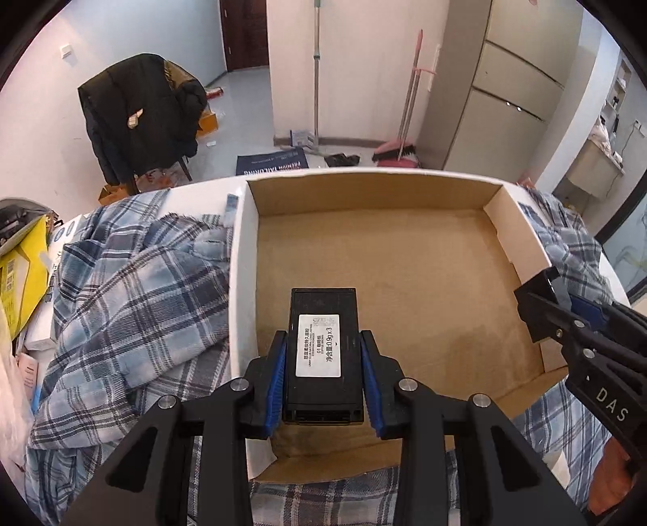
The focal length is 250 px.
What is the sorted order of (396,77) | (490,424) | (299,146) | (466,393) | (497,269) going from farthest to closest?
1. (299,146)
2. (396,77)
3. (497,269)
4. (466,393)
5. (490,424)

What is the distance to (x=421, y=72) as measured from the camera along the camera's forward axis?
3.175 feet

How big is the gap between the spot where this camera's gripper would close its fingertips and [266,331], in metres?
0.043

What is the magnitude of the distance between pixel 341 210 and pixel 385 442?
0.571ft

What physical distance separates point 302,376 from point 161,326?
114 millimetres

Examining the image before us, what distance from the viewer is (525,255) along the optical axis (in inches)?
6.68

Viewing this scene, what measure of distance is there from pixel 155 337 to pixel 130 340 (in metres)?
0.022

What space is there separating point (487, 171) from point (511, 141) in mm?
239

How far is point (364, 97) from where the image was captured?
1.167 m

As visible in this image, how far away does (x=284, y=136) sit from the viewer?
1.447 m

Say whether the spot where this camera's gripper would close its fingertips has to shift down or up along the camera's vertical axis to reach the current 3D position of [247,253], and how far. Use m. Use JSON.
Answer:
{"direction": "up", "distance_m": 0.047}

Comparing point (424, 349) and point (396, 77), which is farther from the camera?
point (396, 77)

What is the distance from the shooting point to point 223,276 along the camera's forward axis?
6.66 inches

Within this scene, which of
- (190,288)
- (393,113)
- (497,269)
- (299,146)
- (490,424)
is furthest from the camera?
(299,146)

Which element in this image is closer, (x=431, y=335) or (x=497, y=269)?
(x=431, y=335)

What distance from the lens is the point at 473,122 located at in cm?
82.2

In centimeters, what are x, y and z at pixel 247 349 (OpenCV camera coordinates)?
(-4.1, 4.1, 12.5)

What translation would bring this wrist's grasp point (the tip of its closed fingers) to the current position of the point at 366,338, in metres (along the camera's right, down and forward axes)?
(0.019, -0.006, -0.026)

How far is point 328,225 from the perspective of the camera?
0.194m

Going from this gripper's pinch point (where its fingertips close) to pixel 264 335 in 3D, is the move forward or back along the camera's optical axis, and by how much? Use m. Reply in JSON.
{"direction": "forward", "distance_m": 0.022}

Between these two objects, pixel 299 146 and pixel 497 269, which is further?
pixel 299 146

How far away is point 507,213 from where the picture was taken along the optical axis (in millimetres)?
185

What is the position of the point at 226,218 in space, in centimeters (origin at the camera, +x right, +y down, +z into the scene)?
(-8.2, -4.7, 19.7)

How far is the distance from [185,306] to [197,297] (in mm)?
11

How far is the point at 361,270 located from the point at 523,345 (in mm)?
156

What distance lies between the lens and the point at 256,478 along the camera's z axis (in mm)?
82

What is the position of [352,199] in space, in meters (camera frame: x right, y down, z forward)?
(0.023, -0.058, 0.191)
